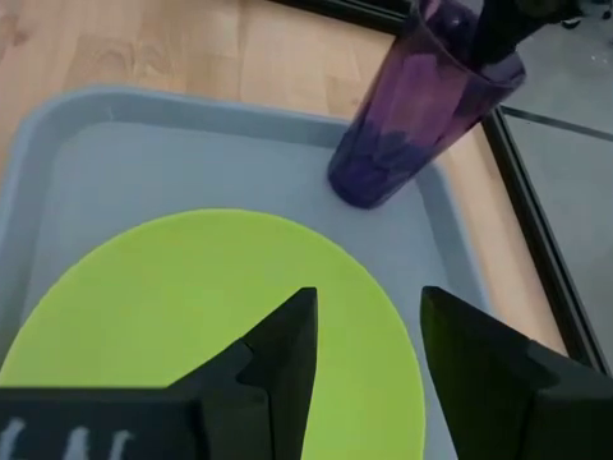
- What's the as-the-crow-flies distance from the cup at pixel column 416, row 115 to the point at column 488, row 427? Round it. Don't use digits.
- Twenty-four centimetres.
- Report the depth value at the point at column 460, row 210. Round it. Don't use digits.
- Forty-two centimetres.
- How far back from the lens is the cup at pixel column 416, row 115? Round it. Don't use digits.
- Twenty-seven centimetres.
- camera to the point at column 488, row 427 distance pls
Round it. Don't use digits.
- Seven centimetres.
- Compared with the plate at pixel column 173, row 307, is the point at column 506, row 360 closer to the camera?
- Yep.
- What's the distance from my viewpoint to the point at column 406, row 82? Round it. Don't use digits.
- Twenty-six centimetres.
